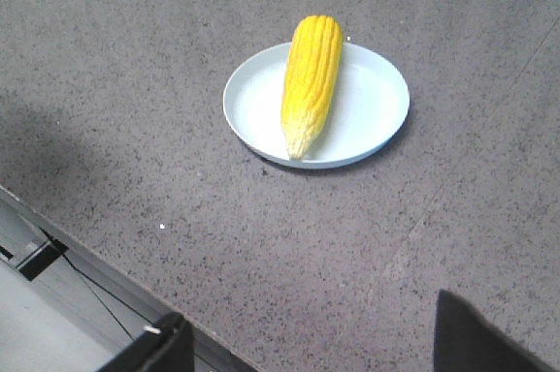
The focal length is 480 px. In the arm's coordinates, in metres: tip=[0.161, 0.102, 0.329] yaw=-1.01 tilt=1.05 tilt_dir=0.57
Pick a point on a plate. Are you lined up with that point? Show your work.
Plate: at (370, 108)
Where the gripper would land if lowered straight down: below the image
Offset right in the image ≈ 0.054 m
Offset up in the image ≈ 0.340 m
Image right, in the arm's axes = (cos(yaw), sin(yaw)) = (cos(-1.01), sin(-1.01)) = (0.532, -0.847)
Image up, in the arm's axes = (-sin(yaw), cos(yaw)) = (0.847, 0.532)
Move = offset right × image right + offset up × image up = 0.054 × (0.532, -0.847) + 0.340 × (0.847, 0.532) = (0.317, 0.135) m
Target = tip + move = (0.161, 0.102) + (0.317, 0.135) = (0.478, 0.237) m
Distance to move = √(0.317² + 0.135²) = 0.345 m
Lined up (within 0.02 m)? 0.345 ≥ 0.02, so no
